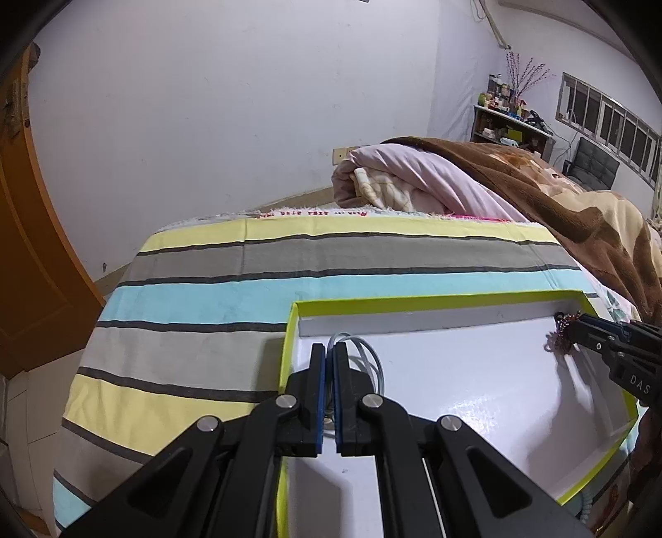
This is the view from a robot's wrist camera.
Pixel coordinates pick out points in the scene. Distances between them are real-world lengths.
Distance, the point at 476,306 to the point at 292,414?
about 6 inches
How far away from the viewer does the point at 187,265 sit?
about 9 inches
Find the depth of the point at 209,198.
about 40 inches
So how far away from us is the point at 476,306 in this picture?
about 6 inches
